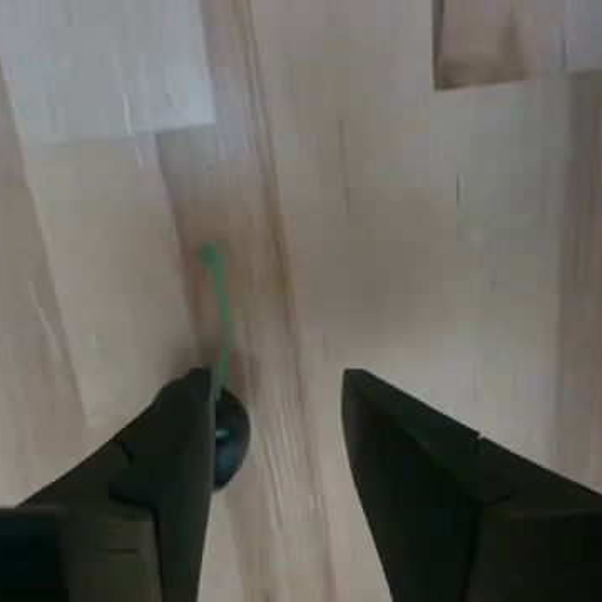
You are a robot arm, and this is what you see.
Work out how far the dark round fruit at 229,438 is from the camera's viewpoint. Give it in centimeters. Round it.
Approximately 13 centimetres

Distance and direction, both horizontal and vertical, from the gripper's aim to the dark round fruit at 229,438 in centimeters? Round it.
Left by 1 centimetre / down by 2 centimetres

